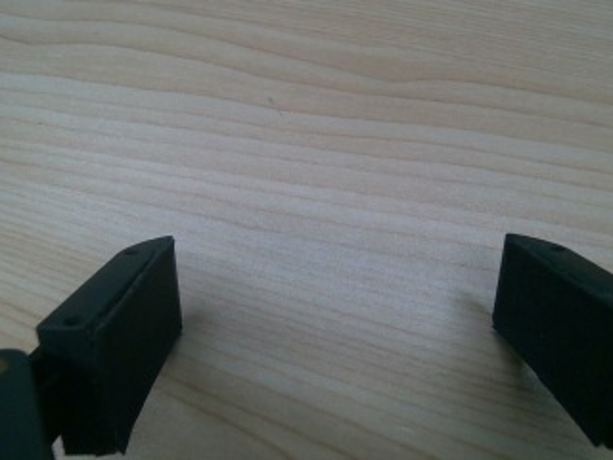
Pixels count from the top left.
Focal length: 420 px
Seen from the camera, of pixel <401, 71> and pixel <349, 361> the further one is pixel <401, 71>.
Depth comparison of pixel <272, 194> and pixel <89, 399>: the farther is pixel <272, 194>.
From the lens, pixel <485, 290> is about 4.2 in away.
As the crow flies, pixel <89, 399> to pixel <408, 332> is 2.8 in.
